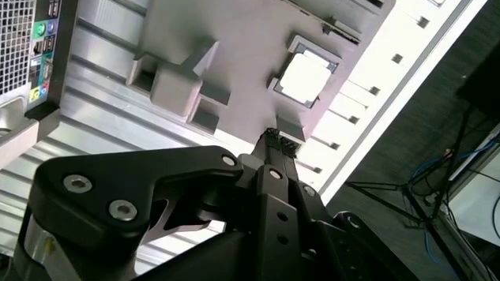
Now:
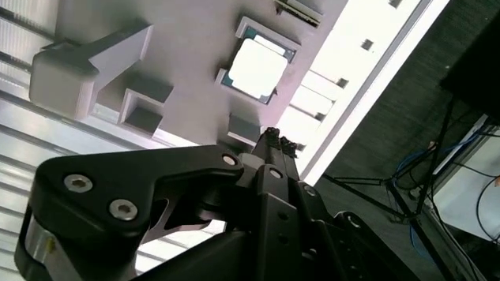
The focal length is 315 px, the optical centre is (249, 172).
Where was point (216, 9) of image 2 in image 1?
[273, 29]
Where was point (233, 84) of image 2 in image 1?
[283, 91]
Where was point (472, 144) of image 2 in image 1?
[488, 152]
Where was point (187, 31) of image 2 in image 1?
[247, 47]
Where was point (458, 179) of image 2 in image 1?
[474, 186]
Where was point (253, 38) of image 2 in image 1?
[302, 52]
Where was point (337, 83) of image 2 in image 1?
[370, 91]
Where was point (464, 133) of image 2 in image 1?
[480, 141]
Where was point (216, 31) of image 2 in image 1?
[271, 46]
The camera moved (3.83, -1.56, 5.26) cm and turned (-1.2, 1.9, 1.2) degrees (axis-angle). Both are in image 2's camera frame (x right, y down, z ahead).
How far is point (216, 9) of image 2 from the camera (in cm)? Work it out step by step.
Match in image 1: (273, 29)
Lens distortion: small
With the camera's turn undone = (273, 29) rotated by (1.2, -1.9, -1.2) degrees = (260, 21)
Disparity in x = 260 - 216 = 44 px
Pixels from centre = 260 - 249 = 11 px
Depth = (focal length * move right - pixels from centre * move ahead) / disparity = (315 * 3.83 - 11 * 5.26) / 44 = (1206.45 - 57.86) / 44 = 1148.59 / 44 = 26.1 cm
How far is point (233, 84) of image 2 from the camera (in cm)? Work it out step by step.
Match in image 1: (283, 91)
Lens distortion: small
With the camera's turn undone = (283, 91) rotated by (1.2, -1.9, -1.2) degrees = (271, 84)
Disparity in x = 271 - 233 = 38 px
Pixels from centre = 271 - 249 = 22 px
Depth = (focal length * move right - pixels from centre * move ahead) / disparity = (315 * 3.83 - 22 * 5.26) / 38 = (1206.45 - 115.72) / 38 = 1090.73 / 38 = 28.7 cm
